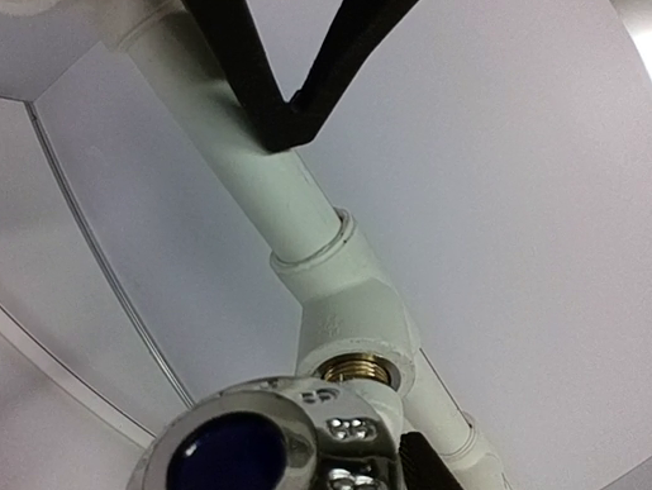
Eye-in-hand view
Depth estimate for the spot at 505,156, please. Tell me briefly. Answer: In camera coordinates, the spot at 505,156 has a depth of 58.1cm.
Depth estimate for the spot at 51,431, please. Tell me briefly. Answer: In camera coordinates, the spot at 51,431 has a depth of 37.7cm.
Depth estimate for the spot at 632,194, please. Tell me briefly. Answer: In camera coordinates, the spot at 632,194 has a depth of 56.7cm.
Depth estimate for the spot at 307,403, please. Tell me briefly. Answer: In camera coordinates, the spot at 307,403 has a depth of 7.9cm.
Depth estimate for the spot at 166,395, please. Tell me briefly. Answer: In camera coordinates, the spot at 166,395 has a depth of 60.4cm.
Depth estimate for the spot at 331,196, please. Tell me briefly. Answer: In camera coordinates, the spot at 331,196 has a depth of 61.3cm.
